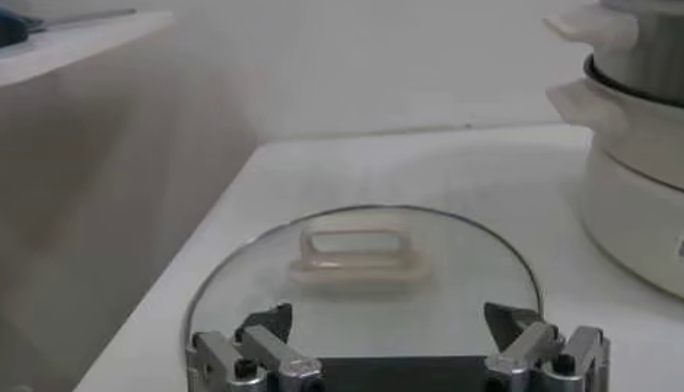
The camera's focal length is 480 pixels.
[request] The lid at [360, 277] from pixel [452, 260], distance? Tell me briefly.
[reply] ~0.094 meters
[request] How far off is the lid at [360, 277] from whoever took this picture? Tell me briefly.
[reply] Close to 0.379 meters.
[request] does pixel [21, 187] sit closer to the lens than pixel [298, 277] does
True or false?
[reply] False
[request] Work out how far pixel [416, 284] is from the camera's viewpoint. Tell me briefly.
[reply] Looks like 0.398 meters.
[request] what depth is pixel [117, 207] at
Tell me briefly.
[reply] 0.848 meters or so.
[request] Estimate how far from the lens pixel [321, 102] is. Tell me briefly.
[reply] I'd say 0.725 meters.
